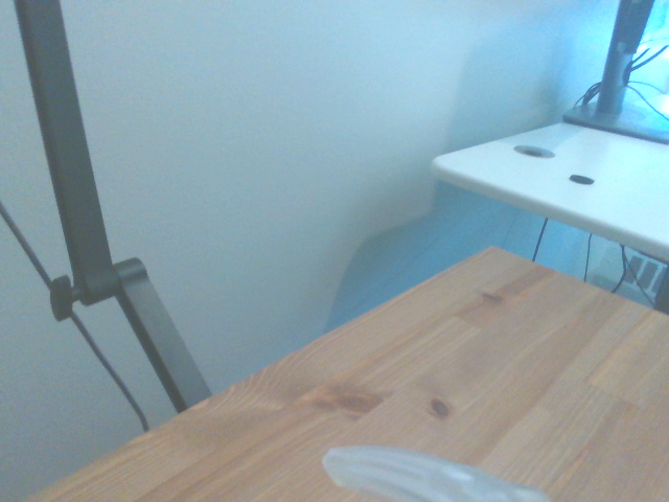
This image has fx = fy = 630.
Question: How far away does the sanitizer seen at (430,479) sit from the point where this was shot in cm?
Answer: 39.9 centimeters

Question: Tell me the distance between the camera and the point at (416,477). [cm]
Answer: 40.0 centimeters

Question: Based on this photo, what's the distance between the sanitizer seen at (430,479) and the point at (416,477) in cm?
Answer: 0.8 centimeters

